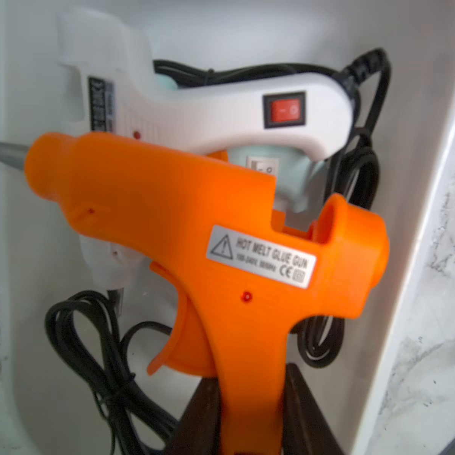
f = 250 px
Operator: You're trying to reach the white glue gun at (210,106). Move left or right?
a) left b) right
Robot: a
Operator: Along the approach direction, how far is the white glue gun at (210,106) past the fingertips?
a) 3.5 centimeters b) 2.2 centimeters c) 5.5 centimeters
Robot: a
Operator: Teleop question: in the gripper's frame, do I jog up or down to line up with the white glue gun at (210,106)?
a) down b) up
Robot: b
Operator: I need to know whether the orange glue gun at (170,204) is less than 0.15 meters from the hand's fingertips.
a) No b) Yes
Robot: b
